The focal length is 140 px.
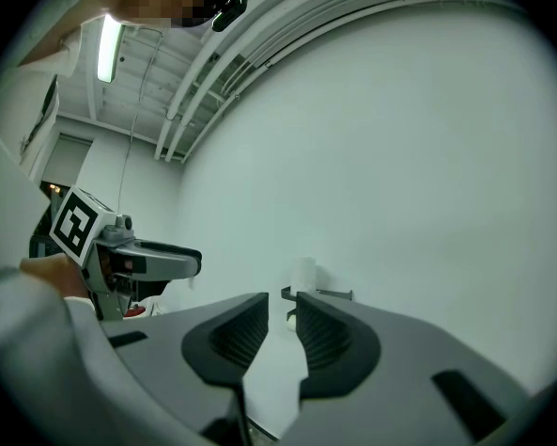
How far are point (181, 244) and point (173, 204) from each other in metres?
0.794

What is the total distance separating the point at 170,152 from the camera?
1.508 m

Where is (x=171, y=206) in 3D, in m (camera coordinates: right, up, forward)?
(-1.474, 0.224, 1.695)

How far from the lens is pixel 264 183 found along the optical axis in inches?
23.02

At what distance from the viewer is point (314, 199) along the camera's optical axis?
0.424 meters

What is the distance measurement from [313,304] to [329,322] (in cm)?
1.6

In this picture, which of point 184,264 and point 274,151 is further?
point 274,151

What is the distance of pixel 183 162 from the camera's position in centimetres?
174.7

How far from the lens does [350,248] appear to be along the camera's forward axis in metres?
0.334

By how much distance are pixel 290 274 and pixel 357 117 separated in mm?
554

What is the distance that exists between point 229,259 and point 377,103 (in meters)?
0.861

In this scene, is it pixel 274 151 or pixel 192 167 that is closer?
pixel 274 151

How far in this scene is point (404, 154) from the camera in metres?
0.267

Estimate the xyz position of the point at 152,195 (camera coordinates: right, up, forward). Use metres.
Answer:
(-1.654, 0.361, 1.506)

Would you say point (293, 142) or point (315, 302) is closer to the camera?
point (315, 302)

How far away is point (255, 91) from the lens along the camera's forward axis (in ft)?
2.766

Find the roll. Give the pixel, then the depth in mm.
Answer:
[303, 275], 324 mm

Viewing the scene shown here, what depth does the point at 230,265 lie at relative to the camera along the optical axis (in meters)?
0.659
